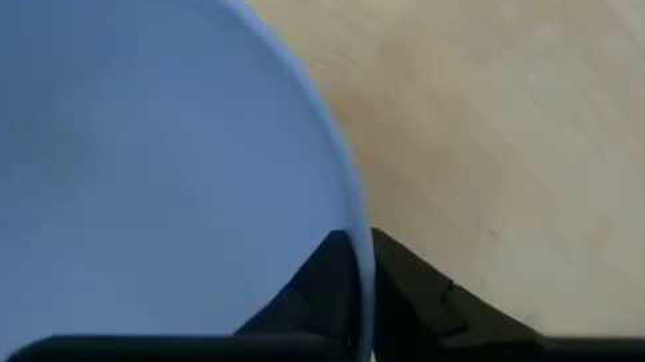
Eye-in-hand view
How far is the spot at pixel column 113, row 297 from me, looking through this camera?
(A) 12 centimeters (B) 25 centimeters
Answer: A
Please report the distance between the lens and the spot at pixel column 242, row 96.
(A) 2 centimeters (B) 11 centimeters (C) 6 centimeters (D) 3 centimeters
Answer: B
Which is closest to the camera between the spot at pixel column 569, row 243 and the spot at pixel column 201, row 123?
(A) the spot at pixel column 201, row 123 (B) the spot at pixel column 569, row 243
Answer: A
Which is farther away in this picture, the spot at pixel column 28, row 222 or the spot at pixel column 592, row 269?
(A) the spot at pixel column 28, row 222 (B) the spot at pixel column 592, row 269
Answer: B
